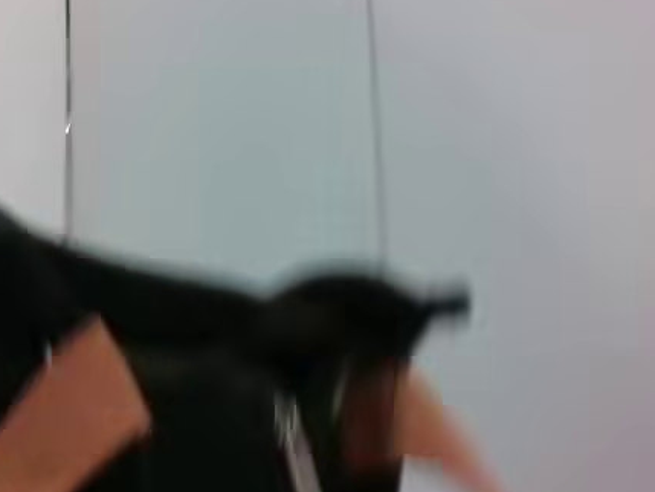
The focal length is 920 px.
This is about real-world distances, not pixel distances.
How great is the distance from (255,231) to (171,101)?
0.15m

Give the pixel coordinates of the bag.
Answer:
(191, 480)

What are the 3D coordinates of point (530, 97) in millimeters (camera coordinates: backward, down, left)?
(-637, -102, -139)

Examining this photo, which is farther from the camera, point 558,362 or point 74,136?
point 74,136

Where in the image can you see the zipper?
[300, 477]

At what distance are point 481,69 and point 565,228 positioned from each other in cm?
12.9

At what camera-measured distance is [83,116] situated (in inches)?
33.17

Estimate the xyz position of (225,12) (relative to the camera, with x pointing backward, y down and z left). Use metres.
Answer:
(-0.782, -0.198, 0.087)

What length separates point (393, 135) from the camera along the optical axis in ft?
2.27

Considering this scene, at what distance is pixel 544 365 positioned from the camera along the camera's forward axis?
616 mm

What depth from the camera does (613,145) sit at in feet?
1.99

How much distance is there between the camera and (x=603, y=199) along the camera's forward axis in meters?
0.61

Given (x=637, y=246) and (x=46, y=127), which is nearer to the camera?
(x=637, y=246)

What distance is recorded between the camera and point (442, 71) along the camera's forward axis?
0.67 m

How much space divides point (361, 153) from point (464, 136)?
0.09 metres

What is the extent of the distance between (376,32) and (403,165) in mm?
107

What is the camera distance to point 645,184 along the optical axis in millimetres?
596

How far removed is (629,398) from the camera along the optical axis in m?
0.59

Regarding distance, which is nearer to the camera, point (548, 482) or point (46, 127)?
point (548, 482)
